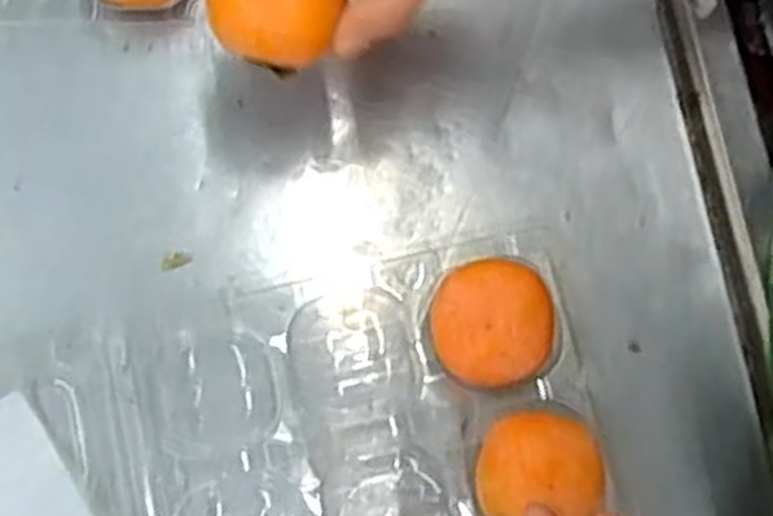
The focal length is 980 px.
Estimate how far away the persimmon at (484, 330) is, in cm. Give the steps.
Opposite edges: (491, 256), (491, 389)
Real size ≈ 5.9 cm
Size in pixels = 389 − 256 = 133 px
Distance from the camera = focal length × real size ÷ size in pixels = 980 × 5.9 ÷ 133 = 43.5 cm
